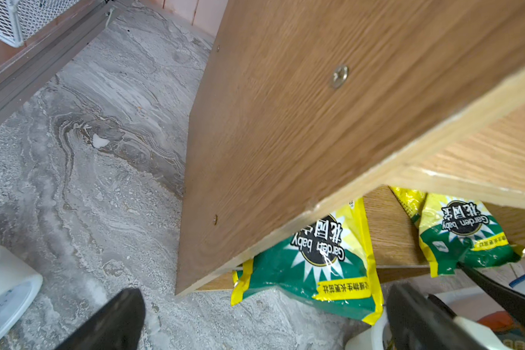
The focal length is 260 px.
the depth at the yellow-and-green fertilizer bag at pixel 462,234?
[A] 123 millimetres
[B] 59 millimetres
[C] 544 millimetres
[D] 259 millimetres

[D] 259 millimetres

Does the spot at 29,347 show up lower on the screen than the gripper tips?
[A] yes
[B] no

[A] yes

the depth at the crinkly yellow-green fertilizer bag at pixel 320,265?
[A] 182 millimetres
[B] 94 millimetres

[A] 182 millimetres

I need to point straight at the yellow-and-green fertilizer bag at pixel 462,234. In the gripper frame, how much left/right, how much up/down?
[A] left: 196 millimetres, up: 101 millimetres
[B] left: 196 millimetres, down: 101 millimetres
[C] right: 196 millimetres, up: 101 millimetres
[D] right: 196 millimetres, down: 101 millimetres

[D] right: 196 millimetres, down: 101 millimetres

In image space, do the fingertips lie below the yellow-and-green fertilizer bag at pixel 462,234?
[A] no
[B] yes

[B] yes

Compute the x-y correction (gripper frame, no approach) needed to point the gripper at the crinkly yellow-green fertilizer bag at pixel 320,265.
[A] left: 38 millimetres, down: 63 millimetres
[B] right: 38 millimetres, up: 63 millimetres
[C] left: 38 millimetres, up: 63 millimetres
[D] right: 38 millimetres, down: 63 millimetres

[D] right: 38 millimetres, down: 63 millimetres

